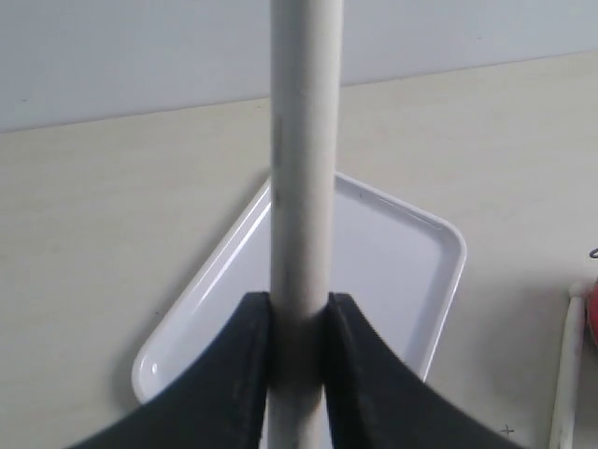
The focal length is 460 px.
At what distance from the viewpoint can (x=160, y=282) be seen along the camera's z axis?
15.19 inches

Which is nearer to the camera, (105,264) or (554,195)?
(105,264)

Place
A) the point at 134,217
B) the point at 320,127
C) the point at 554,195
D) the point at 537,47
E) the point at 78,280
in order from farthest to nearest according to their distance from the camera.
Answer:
the point at 537,47 → the point at 554,195 → the point at 134,217 → the point at 78,280 → the point at 320,127

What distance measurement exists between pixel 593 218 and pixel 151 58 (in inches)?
18.31

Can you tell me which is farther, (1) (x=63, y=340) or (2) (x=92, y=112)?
(2) (x=92, y=112)

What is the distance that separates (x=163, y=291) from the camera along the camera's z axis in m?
0.382

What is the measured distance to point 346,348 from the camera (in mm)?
88

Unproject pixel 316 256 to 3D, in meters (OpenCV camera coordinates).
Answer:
(0.004, 0.011, 0.093)

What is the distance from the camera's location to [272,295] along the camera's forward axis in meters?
0.099

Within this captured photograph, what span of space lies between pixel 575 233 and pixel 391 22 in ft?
0.932

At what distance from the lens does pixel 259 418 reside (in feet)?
0.292

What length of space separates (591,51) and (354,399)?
727 millimetres

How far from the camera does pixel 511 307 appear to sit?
0.400m

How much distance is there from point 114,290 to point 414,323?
24.8cm

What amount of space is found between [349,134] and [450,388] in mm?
272

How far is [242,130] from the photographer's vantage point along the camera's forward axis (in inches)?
19.52

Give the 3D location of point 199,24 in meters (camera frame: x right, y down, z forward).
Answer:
(-0.091, -0.168, 0.434)

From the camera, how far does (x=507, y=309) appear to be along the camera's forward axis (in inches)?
15.67

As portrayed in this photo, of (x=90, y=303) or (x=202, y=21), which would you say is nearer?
(x=90, y=303)

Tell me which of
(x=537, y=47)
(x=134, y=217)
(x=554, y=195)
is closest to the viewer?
(x=134, y=217)

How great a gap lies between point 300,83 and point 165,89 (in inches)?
17.24

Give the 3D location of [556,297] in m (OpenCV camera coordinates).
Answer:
(0.228, 0.083, 0.409)

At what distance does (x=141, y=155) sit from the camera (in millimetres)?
463
